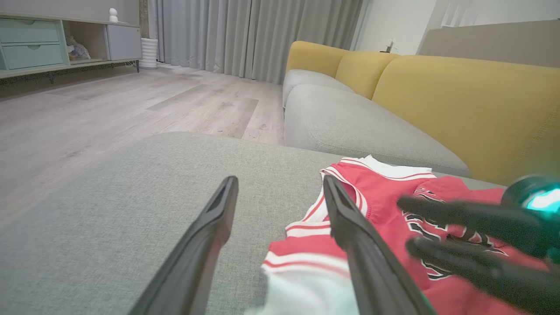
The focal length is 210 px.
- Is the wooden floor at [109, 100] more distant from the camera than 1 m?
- yes
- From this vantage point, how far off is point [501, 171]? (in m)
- That's 0.62 m.
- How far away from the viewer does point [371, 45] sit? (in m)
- Point [371, 45] sits about 2.43 m away.
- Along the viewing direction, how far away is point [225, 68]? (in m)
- About 3.34 m.
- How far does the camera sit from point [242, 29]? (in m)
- Approximately 3.08 m.
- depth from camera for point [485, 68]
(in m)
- Close to 0.75 m.
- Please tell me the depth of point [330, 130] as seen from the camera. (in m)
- Roughly 0.67 m from the viewpoint.
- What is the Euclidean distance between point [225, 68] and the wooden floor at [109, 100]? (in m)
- My estimate is 2.17 m.
